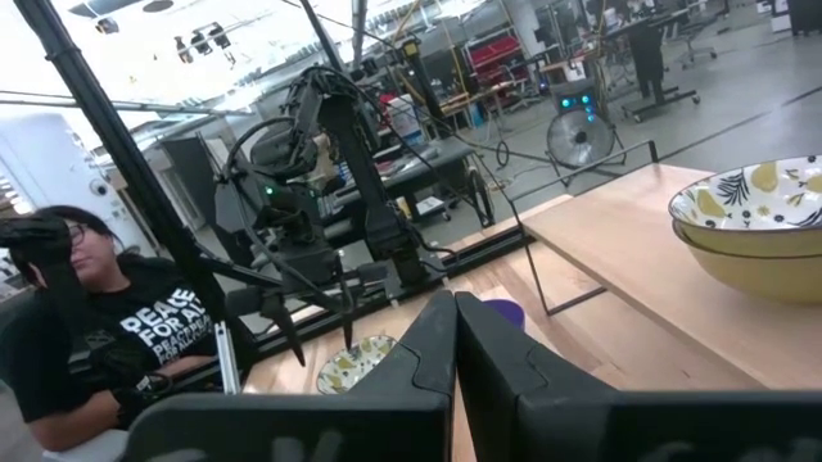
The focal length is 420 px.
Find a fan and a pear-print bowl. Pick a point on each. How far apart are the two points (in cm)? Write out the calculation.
Fan: at (581, 132), depth ≈ 315.4 cm
Pear-print bowl: at (352, 363), depth ≈ 60.7 cm
Offset across the image ≈ 166.7 cm
Depth offset = 315.4 - 60.7 = 254.7 cm
Total distance = √(offset across the image² + depth offset²) = √(166.7² + 254.7²) = 304.4 cm
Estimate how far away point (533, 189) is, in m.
3.26
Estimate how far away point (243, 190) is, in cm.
42.8
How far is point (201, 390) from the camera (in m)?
0.81
